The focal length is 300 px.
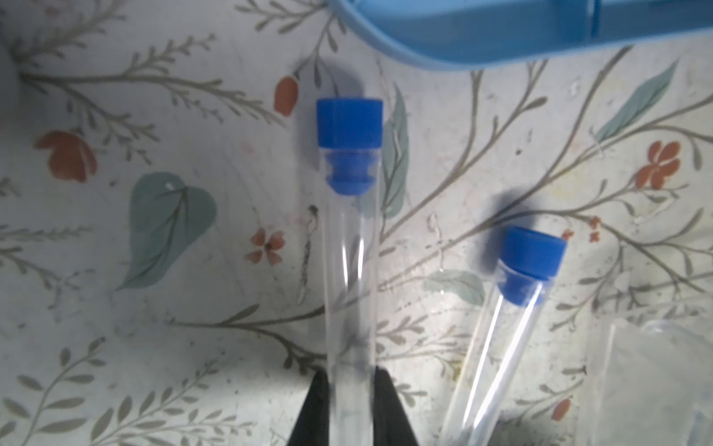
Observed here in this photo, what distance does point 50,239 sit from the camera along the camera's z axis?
73 millimetres

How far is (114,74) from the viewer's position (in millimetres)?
65

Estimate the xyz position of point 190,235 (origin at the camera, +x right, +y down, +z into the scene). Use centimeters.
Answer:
(-4.4, 0.3, 7.9)

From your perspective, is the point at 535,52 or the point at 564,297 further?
the point at 564,297

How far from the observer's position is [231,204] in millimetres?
78

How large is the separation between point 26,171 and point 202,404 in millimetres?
76

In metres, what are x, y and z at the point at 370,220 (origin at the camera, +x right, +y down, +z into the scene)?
(0.004, -0.001, 0.086)

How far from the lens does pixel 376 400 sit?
81 millimetres

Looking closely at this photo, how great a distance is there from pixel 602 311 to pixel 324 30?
13.0cm

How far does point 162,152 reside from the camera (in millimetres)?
72

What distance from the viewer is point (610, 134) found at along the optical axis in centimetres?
9.2

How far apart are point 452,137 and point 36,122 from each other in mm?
100

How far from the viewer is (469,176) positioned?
0.288ft

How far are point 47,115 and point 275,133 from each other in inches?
1.97

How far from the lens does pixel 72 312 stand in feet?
0.261

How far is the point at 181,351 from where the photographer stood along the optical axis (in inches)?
3.50

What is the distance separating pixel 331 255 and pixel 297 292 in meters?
0.015

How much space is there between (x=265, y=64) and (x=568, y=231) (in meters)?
0.103

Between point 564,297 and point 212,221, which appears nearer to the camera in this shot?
point 212,221

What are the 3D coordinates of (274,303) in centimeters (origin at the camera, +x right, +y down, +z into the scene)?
(-2.4, 2.2, 8.9)
